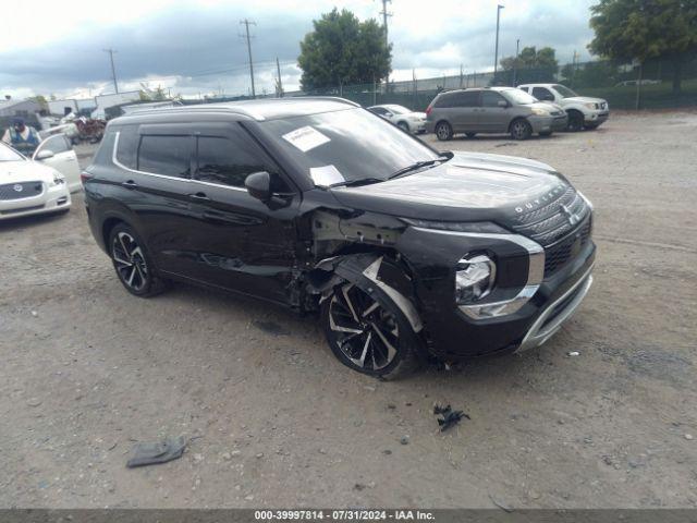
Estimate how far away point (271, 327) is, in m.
4.410
